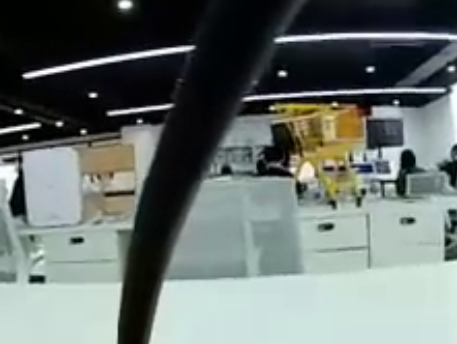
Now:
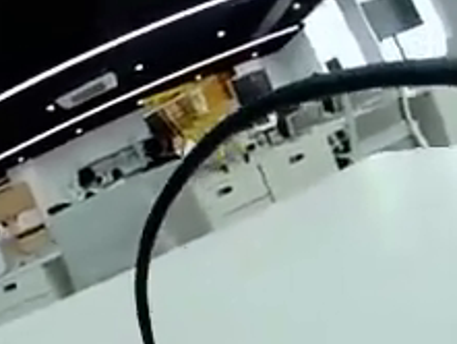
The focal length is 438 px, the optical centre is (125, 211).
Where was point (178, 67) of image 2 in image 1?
[319, 87]
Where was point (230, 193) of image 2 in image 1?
[330, 231]
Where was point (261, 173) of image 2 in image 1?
[367, 222]
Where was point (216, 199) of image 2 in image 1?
[314, 232]
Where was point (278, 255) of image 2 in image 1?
out of view
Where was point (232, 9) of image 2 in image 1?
[388, 49]
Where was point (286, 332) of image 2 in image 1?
out of view
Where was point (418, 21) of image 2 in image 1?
out of view
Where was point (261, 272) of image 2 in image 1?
out of view
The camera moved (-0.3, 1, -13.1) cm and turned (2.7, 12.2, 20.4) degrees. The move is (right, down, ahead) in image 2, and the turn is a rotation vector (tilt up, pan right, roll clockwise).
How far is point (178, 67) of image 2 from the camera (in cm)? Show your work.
Same point in image 1: (319, 87)
Lens distortion: too large to triangulate
Depth ~ 512.6 cm
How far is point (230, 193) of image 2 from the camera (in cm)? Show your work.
Same point in image 1: (330, 231)
Lens distortion: too large to triangulate
Depth ~ 210.6 cm
